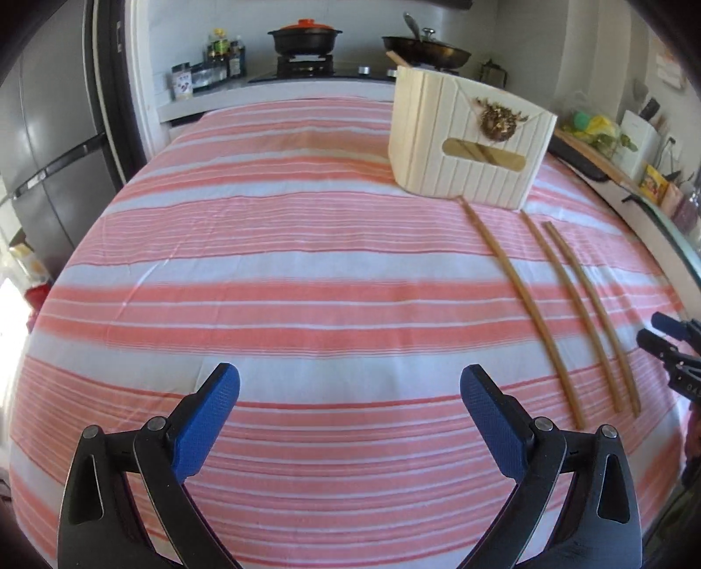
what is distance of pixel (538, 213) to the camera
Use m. 0.259m.
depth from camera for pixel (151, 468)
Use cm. 4.3cm.
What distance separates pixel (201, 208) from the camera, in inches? 8.7in.
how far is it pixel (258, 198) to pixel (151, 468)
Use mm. 232mm.
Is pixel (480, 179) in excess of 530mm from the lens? No.
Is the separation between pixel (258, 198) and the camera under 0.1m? No.
